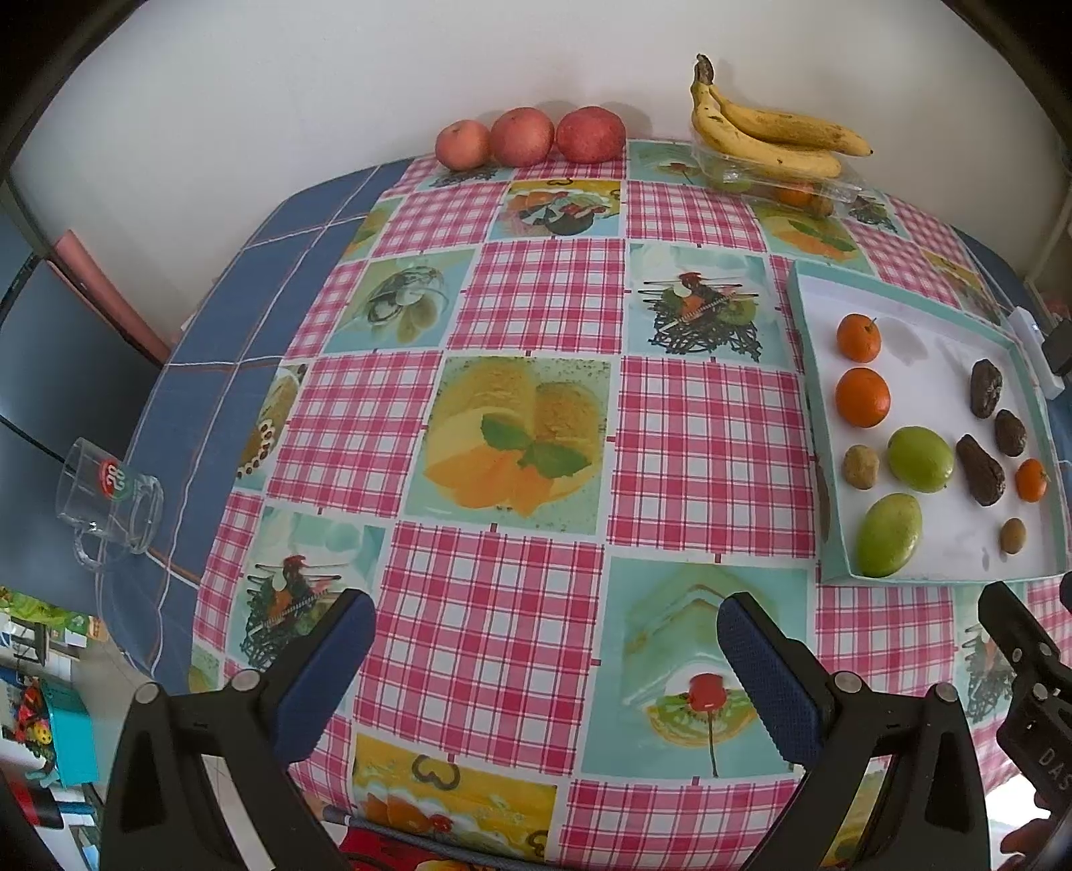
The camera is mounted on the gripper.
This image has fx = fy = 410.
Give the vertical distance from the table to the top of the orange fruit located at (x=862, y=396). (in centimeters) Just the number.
3.5
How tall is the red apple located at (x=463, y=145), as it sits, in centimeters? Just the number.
5.6
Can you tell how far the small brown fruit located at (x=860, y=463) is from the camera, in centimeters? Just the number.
18.5
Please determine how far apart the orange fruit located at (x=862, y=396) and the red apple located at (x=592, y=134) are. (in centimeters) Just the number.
37.1
